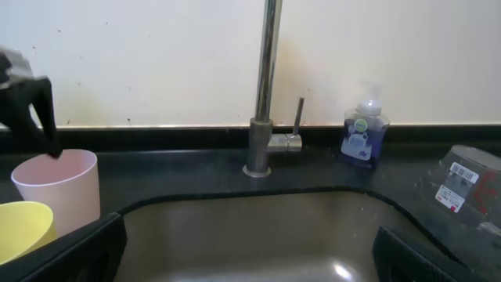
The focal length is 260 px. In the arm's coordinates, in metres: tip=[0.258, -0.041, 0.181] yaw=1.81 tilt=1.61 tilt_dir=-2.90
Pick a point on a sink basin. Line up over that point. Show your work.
Sink basin: pixel (250, 236)
Spot straight below the gripper: below the image
Error right in the image: about 0.001 m
Error up in the image: about 0.227 m
Image right, in the arm's axes = (cos(yaw), sin(yaw)) = (cos(1.81), sin(1.81)) = (-0.237, 0.972)
Image up, in the arm's axes = (-sin(yaw), cos(yaw)) = (-0.972, -0.237)
Move = error right * image right + error up * image up = 0.001 * (-0.237, 0.972) + 0.227 * (-0.972, -0.237) = (-0.221, -0.053) m
Goal = tip + move = (0.258, -0.041) + (-0.221, -0.053) = (0.037, -0.094) m
Length of the move = sqrt((-0.221)^2 + (-0.053)^2) = 0.227 m
Lined up before moving (within 0.02 m)? 0.227 >= 0.02, so no
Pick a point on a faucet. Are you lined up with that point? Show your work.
Faucet: pixel (266, 94)
Spot straight below the gripper: below the image
Error right in the image: about 0.020 m
Error up in the image: about 0.317 m
Image right, in the arm's axes = (cos(yaw), sin(yaw)) = (cos(1.81), sin(1.81)) = (-0.237, 0.972)
Image up, in the arm's axes = (-sin(yaw), cos(yaw)) = (-0.972, -0.237)
Move = error right * image right + error up * image up = 0.020 * (-0.237, 0.972) + 0.317 * (-0.972, -0.237) = (-0.313, -0.056) m
Goal = tip + move = (0.258, -0.041) + (-0.313, -0.056) = (-0.055, -0.097) m
Length of the move = sqrt((-0.313)^2 + (-0.056)^2) = 0.318 m
Lined up (within 0.02 m)? 0.318 >= 0.02, so no
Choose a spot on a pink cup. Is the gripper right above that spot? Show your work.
Pink cup: pixel (59, 188)
Spot straight below the gripper: below the image
Error right in the image: about -0.188 m
Error up in the image: about 0.124 m
Image right, in the arm's axes = (cos(yaw), sin(yaw)) = (cos(1.81), sin(1.81)) = (-0.237, 0.972)
Image up, in the arm's axes = (-sin(yaw), cos(yaw)) = (-0.972, -0.237)
Move = error right * image right + error up * image up = -0.188 * (-0.237, 0.972) + 0.124 * (-0.972, -0.237) = (-0.076, -0.212) m
Goal = tip + move = (0.258, -0.041) + (-0.076, -0.212) = (0.182, -0.253) m
Length of the move = sqrt((-0.076)^2 + (-0.212)^2) = 0.225 m
Lined up (within 0.02 m)? 0.225 >= 0.02, so no
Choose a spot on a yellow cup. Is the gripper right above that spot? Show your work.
Yellow cup: pixel (23, 228)
Spot straight below the gripper: below the image
Error right in the image: about -0.195 m
Error up in the image: about 0.084 m
Image right, in the arm's axes = (cos(yaw), sin(yaw)) = (cos(1.81), sin(1.81)) = (-0.237, 0.972)
Image up, in the arm's axes = (-sin(yaw), cos(yaw)) = (-0.972, -0.237)
Move = error right * image right + error up * image up = -0.195 * (-0.237, 0.972) + 0.084 * (-0.972, -0.237) = (-0.035, -0.209) m
Goal = tip + move = (0.258, -0.041) + (-0.035, -0.209) = (0.223, -0.250) m
Length of the move = sqrt((-0.035)^2 + (-0.209)^2) = 0.212 m
Lined up (within 0.02 m)? 0.212 >= 0.02, so no
